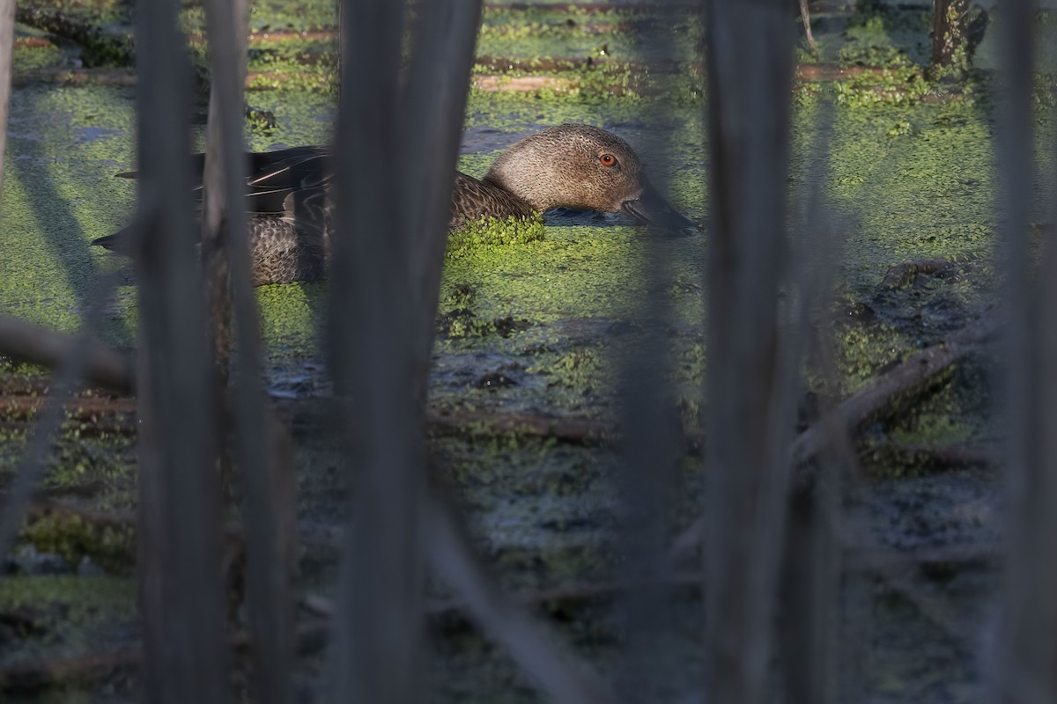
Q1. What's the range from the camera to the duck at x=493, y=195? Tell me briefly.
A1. Close to 133.1cm.

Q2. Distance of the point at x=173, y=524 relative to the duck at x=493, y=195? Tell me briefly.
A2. My estimate is 67.4cm.

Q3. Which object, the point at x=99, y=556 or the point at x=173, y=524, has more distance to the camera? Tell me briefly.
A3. The point at x=99, y=556 is the more distant one.

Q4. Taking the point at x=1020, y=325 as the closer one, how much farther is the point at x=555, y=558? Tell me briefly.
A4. The point at x=555, y=558 sits 24.3cm further back.

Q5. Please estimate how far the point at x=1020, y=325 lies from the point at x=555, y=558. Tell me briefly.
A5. About 29.9cm.

